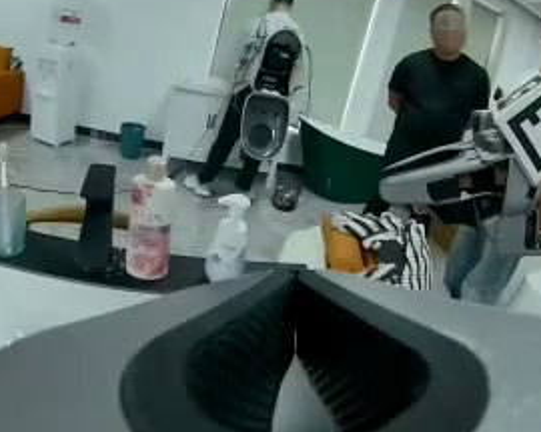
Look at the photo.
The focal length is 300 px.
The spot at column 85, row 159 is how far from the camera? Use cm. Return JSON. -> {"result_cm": 228.7}
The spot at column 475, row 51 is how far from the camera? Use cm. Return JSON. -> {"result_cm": 290.5}
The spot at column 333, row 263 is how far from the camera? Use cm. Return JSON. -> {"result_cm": 148.5}
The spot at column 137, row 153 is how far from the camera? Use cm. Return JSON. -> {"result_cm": 251.0}
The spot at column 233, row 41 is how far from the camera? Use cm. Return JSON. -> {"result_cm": 251.2}
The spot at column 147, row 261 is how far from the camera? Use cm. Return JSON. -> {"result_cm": 50.0}
